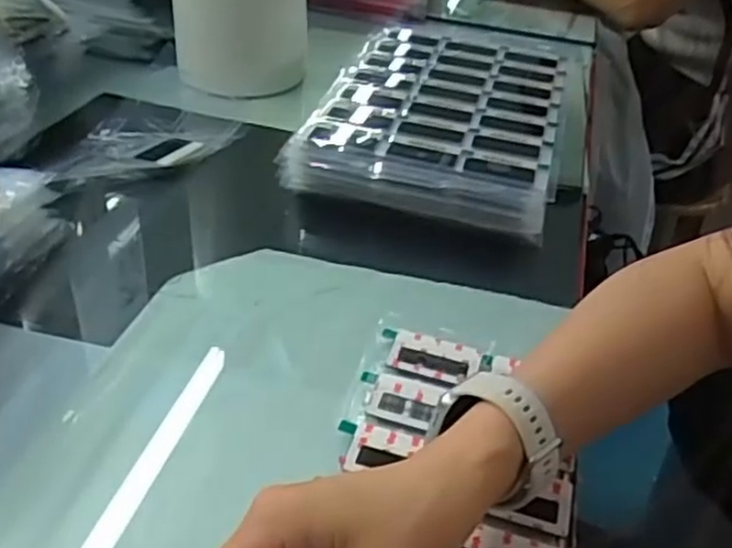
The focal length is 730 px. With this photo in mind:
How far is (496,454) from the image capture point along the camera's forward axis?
29.8cm

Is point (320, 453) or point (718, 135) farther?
point (718, 135)

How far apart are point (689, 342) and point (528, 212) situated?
19.0cm

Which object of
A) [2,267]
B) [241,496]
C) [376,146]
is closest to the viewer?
[241,496]

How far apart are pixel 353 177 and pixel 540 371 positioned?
27.6 cm

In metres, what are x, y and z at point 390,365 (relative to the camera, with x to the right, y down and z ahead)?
(0.015, 0.055, 0.439)

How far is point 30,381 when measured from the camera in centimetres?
42.0

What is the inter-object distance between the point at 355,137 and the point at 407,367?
220mm

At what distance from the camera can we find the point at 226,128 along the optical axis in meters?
0.676

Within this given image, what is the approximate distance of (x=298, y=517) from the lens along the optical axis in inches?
10.42

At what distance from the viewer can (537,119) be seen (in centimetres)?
65.2

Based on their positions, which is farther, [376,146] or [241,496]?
[376,146]

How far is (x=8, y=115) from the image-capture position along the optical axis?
0.556m

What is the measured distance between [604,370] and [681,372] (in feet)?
0.215

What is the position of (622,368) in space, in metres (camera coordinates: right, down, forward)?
(0.130, 0.048, 0.372)

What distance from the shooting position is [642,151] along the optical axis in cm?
130.1

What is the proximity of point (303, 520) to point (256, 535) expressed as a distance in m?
0.017

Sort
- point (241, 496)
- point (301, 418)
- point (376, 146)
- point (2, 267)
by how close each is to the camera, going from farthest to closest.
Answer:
1. point (376, 146)
2. point (2, 267)
3. point (301, 418)
4. point (241, 496)

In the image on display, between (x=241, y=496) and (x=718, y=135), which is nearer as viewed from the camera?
(x=241, y=496)

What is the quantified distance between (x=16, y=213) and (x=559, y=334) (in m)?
0.352

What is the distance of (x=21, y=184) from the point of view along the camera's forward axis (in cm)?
48.5

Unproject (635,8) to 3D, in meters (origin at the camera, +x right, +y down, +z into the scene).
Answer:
(0.409, -0.404, 1.117)

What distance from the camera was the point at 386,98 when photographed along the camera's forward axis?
2.117 feet
